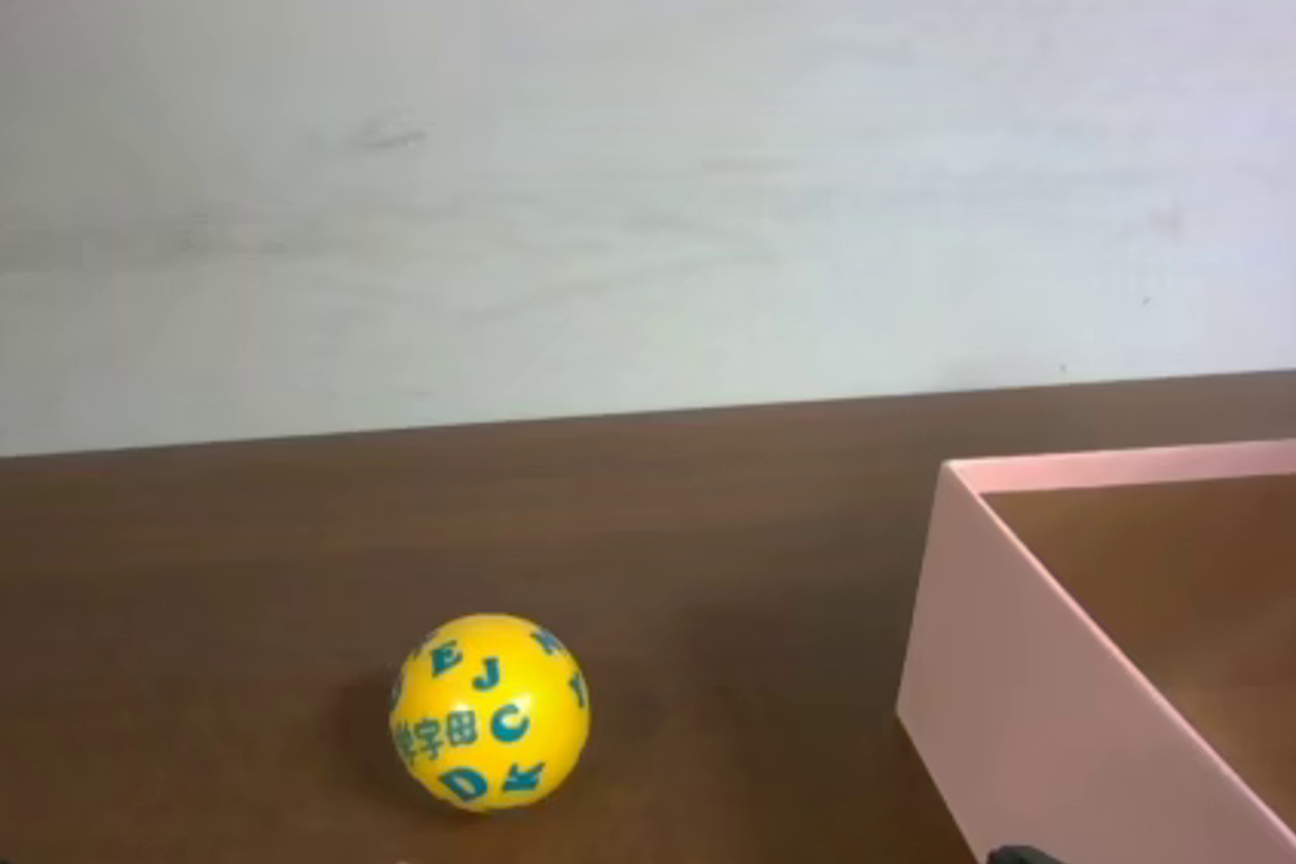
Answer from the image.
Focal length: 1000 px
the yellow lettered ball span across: 6.4 cm.
